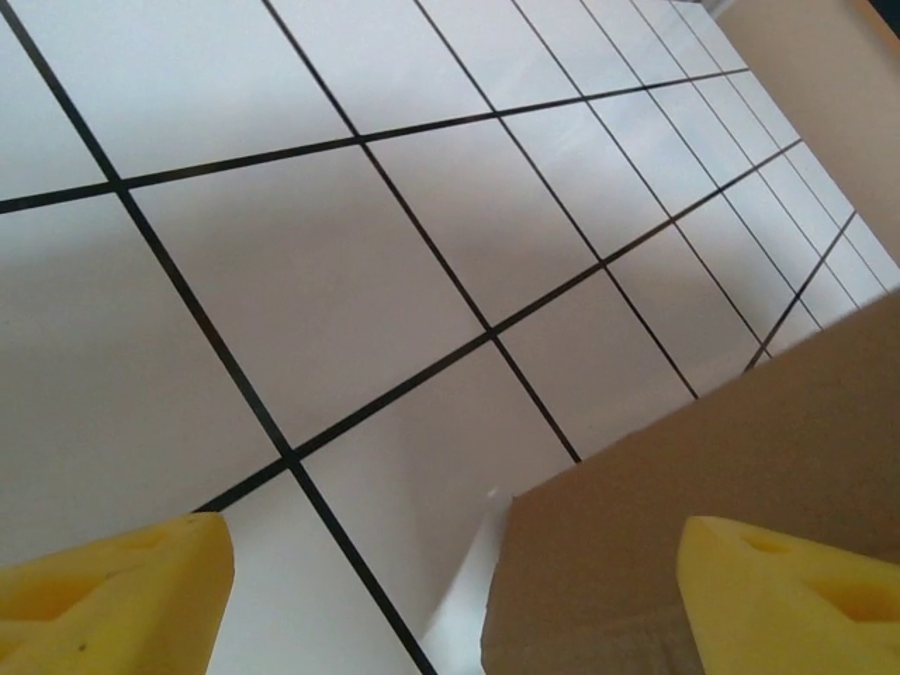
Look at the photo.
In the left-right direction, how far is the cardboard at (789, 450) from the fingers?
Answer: right by 7.1 centimetres
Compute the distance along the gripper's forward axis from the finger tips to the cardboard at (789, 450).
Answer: 2.6 centimetres
